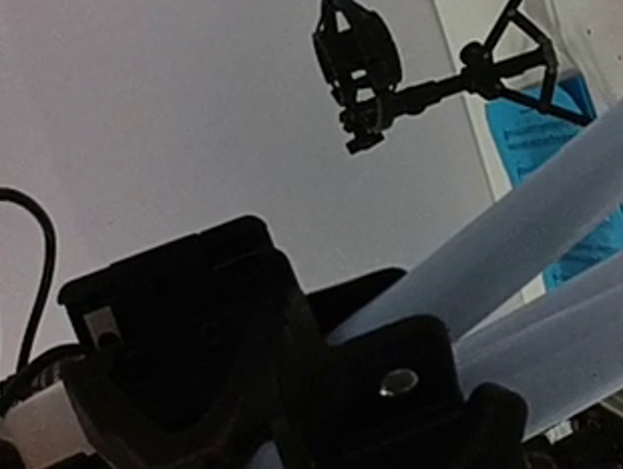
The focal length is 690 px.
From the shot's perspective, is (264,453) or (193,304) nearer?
(264,453)

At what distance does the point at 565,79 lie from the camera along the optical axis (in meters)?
0.56

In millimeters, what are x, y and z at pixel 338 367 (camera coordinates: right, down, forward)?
(4, 19, 97)

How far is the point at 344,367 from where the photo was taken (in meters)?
0.10

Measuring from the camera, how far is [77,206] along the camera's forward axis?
0.76 m

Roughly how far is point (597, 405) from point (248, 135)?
0.49m

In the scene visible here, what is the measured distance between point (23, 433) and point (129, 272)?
2.29 inches

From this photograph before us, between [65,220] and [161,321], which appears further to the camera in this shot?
[65,220]

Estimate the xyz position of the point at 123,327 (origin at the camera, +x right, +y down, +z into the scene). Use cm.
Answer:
(-5.2, 2.6, 18.8)

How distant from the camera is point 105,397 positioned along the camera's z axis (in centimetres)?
14.4

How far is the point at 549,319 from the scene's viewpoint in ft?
0.39

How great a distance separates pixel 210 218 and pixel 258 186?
66mm

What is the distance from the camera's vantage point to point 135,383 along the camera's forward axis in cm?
16.4

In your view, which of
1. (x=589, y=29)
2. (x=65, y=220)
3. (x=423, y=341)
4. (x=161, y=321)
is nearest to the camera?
(x=423, y=341)

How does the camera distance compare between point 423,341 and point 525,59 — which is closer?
point 423,341

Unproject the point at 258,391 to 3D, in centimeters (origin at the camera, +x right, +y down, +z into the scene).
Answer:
(-1.0, 2.7, 12.0)

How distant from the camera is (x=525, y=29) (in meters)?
0.52

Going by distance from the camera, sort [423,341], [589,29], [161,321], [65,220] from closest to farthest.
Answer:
1. [423,341]
2. [161,321]
3. [589,29]
4. [65,220]

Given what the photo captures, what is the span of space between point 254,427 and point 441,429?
0.03 m

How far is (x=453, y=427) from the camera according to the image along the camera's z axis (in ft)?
0.32

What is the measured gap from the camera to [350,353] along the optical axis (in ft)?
0.32

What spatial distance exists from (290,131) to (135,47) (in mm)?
202

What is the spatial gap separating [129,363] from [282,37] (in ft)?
2.14
